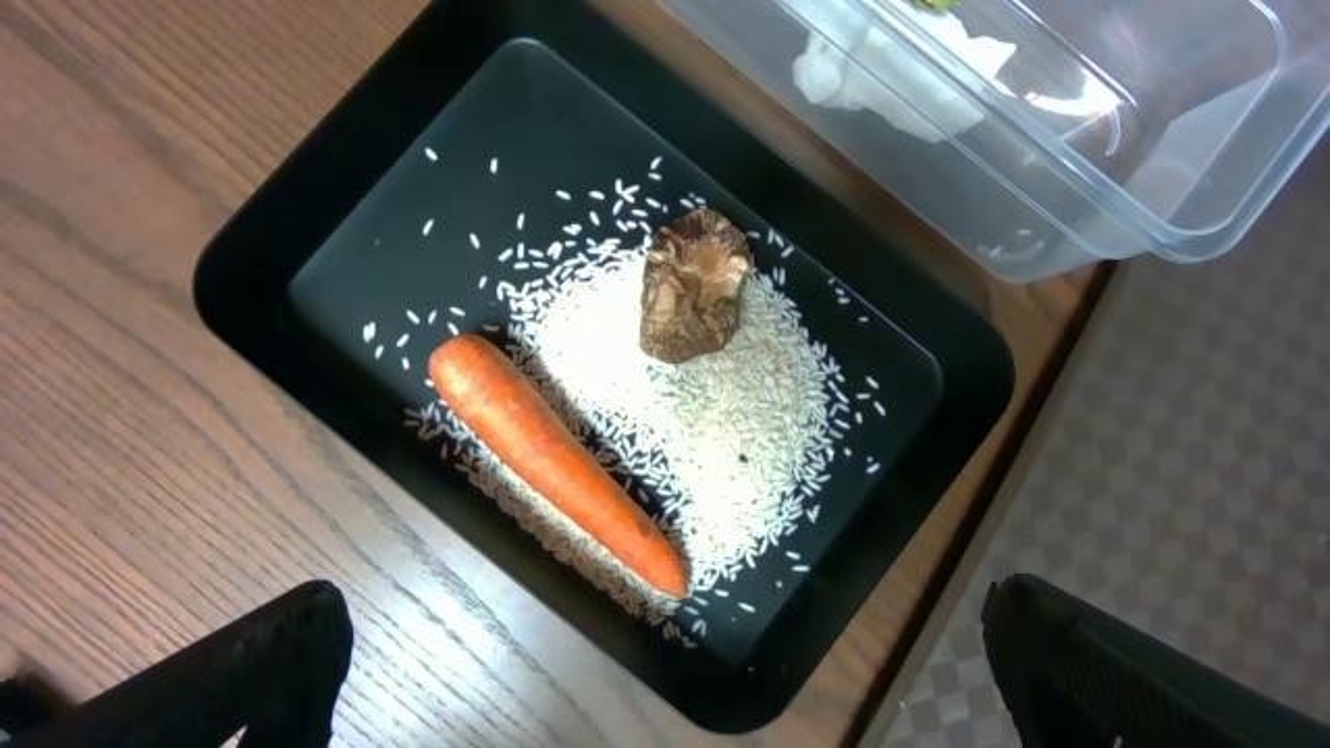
Is the width of the carrot above 5 cm? (Y/N)
N
Compute the real length of the carrot.
My estimate is 12.8 cm.
Who's closer to the camera, the black tray seen at column 510, row 82 or the carrot?
I'd say the carrot.
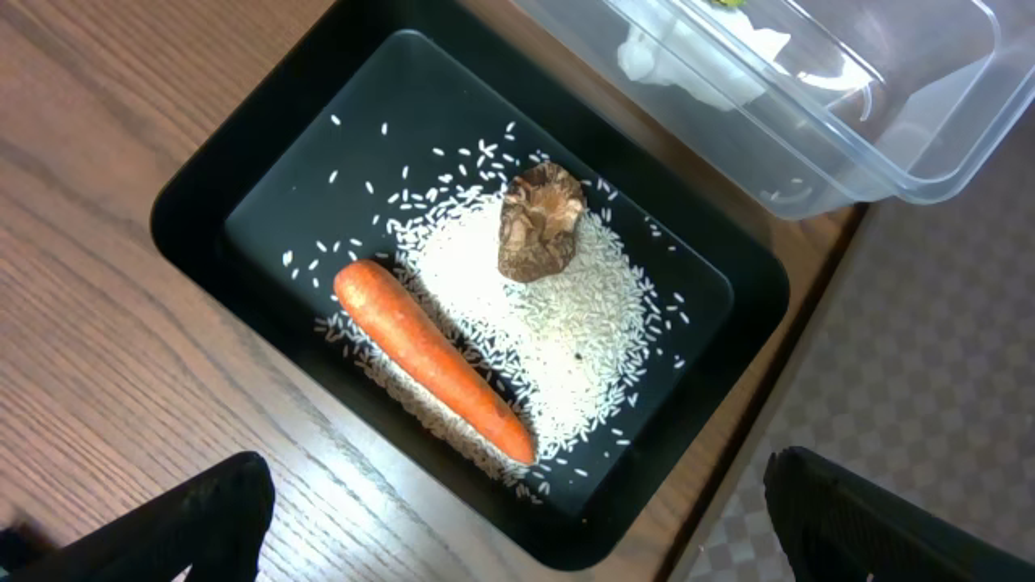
Who's closer to the camera, the black tray or the carrot?
I'd say the carrot.
